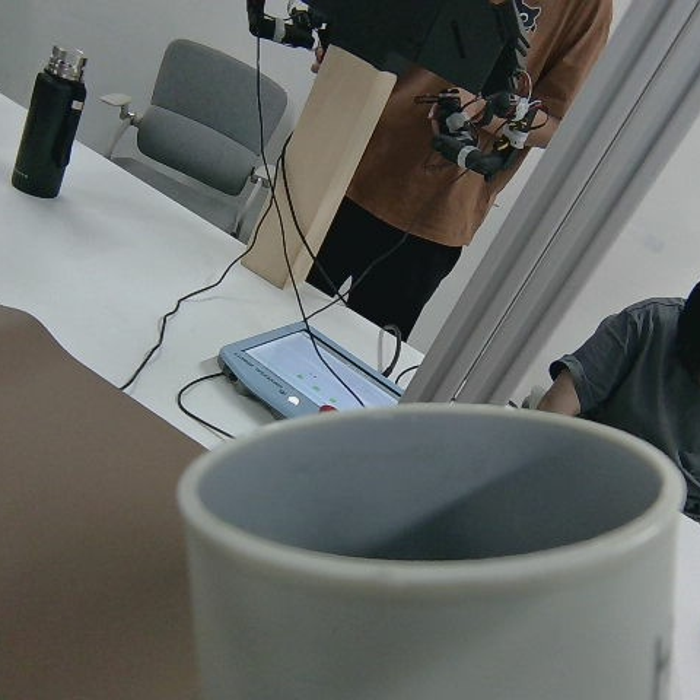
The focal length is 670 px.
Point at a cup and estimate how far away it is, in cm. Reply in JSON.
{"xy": [489, 547], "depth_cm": 17.5}
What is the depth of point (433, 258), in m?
1.541
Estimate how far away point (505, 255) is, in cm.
40.6
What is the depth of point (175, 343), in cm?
87.9
